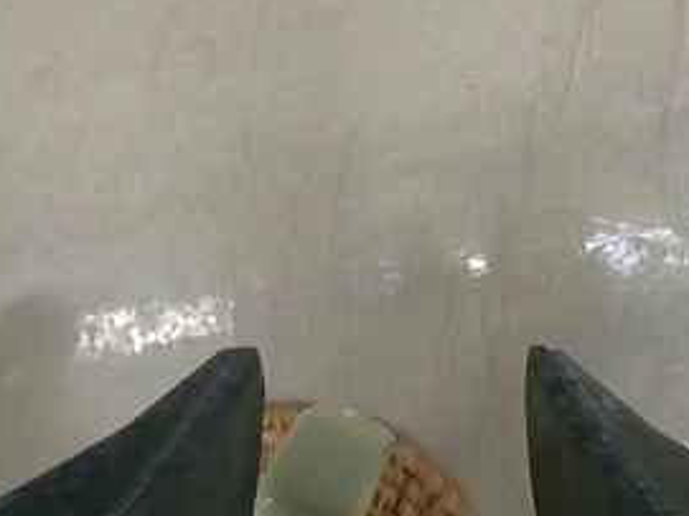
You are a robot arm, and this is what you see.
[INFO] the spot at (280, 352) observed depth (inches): 10.3
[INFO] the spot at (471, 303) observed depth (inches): 10.0
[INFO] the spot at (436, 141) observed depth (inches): 10.0
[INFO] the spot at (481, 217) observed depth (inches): 10.0
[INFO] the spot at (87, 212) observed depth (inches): 10.7
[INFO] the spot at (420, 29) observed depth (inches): 10.0
